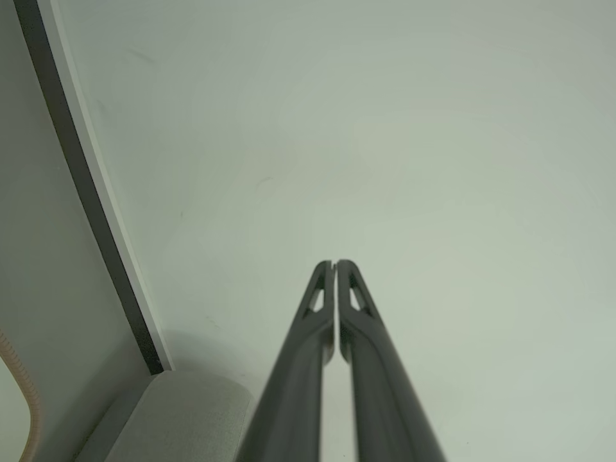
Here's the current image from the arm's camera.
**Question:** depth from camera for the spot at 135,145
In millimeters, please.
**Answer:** Approximately 593 mm.

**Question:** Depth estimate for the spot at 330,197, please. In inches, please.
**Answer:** Approximately 24 in.

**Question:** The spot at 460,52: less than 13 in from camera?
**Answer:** No.

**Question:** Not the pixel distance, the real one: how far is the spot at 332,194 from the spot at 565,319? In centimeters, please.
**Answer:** Approximately 64 cm.

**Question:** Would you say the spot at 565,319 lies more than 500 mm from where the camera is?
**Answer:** Yes.

